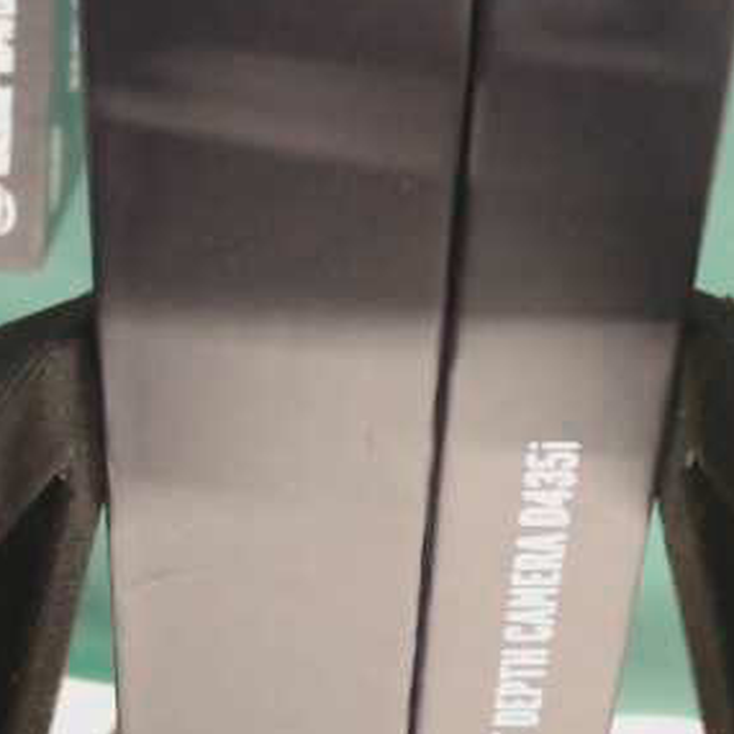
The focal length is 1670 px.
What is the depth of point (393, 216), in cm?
12.6
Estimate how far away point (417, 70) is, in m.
0.12
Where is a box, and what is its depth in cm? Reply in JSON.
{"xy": [399, 155], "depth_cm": 12.3}
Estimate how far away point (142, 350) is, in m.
0.13
